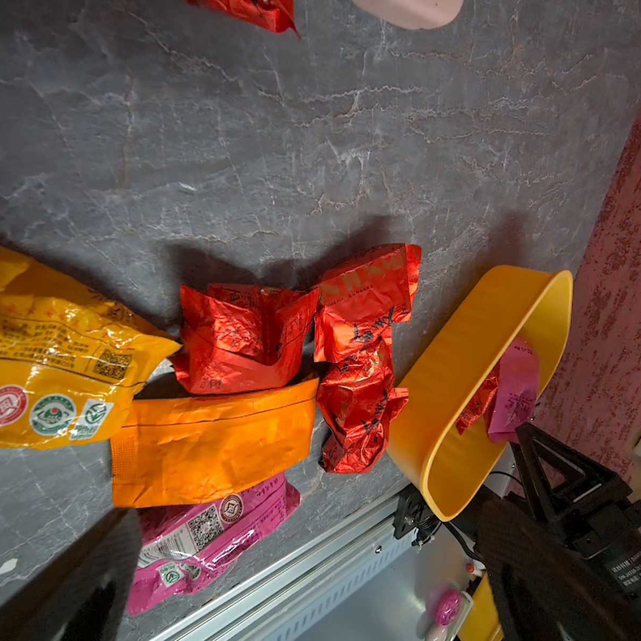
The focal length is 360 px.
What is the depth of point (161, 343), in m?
0.17
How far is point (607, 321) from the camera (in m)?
0.59
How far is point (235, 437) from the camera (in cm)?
20.0
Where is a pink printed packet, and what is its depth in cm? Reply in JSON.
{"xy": [519, 361], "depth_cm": 39.1}
